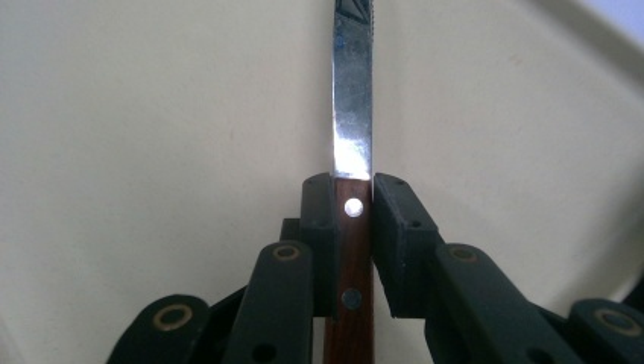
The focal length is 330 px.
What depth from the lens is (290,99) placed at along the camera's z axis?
14.3cm

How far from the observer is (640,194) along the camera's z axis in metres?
0.13

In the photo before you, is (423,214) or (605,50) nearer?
(423,214)

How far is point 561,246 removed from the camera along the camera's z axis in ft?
0.41

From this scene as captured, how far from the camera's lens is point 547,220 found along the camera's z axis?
4.98 inches

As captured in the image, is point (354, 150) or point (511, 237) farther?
point (511, 237)

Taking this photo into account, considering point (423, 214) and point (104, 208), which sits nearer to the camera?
point (423, 214)

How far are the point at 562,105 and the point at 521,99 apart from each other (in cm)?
1.7

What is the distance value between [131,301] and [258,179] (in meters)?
0.07

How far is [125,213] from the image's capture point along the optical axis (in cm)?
13.4

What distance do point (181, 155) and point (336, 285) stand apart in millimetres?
96

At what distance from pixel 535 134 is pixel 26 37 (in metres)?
0.23

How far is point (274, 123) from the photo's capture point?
0.14 metres

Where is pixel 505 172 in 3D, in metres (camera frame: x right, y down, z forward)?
(0.074, -0.004, 0.132)

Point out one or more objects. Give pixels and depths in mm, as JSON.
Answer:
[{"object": "knife blade", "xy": [353, 99], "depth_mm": 99}]

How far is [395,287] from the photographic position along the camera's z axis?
0.07 meters

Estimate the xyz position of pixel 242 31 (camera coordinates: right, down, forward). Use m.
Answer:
(-0.037, -0.070, 0.152)

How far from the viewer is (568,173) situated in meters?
0.13
